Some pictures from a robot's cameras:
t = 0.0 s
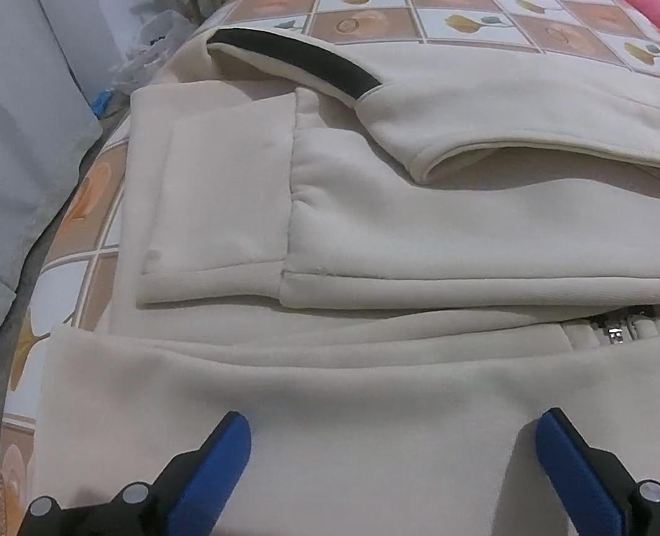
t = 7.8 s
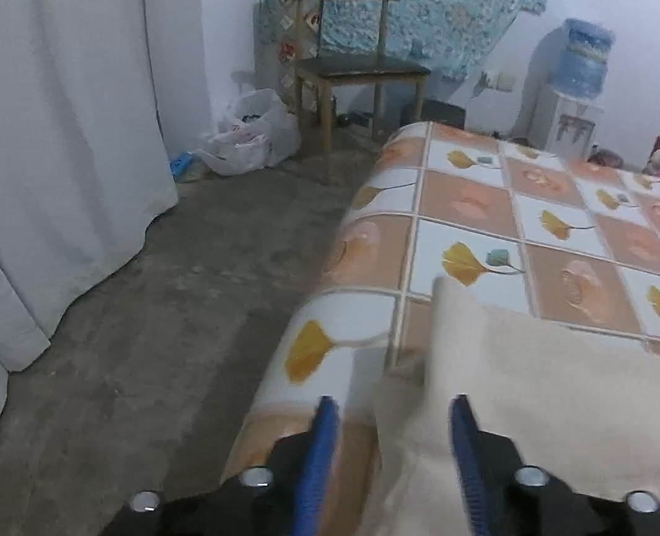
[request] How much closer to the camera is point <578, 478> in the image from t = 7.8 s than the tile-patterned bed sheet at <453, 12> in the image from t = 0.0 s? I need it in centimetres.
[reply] 19.9
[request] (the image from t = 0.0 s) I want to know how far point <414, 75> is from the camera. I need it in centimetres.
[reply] 17.3
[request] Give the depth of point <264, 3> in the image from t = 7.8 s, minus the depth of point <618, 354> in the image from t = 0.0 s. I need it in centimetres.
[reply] 139.9
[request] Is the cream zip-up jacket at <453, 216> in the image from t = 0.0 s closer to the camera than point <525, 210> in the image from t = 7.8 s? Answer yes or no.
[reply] Yes
